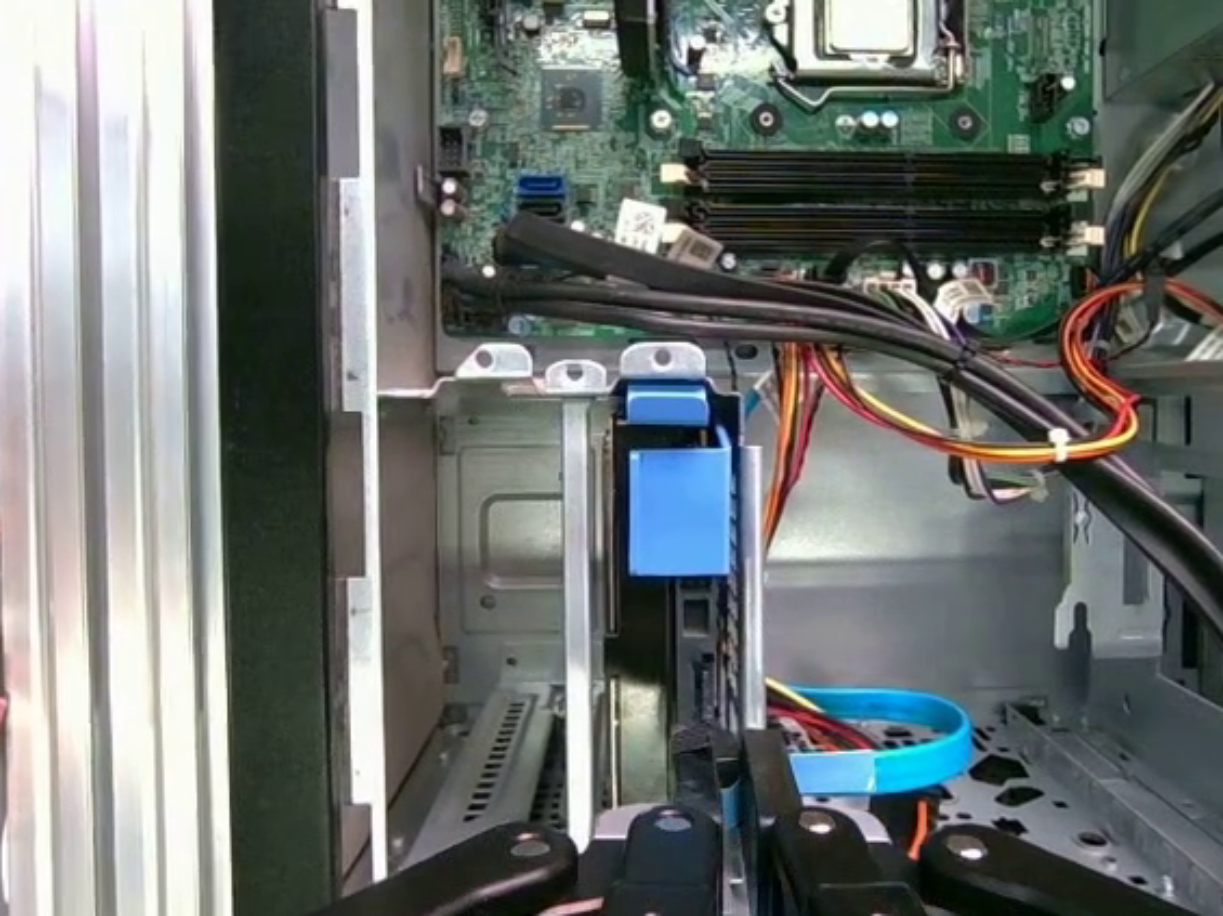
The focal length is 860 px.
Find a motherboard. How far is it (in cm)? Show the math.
Location: (732, 81)
Endpoints: (438, 113), (1092, 113)
Size in the image = 1092 − 438 = 654 px
Real size ≈ 24.2 cm
Distance from the camera = focal length × real size / size in the image = 860 × 24.2 / 654 = 31.8 cm
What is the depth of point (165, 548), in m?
0.325
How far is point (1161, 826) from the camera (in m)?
0.244
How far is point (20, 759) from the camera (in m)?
0.325
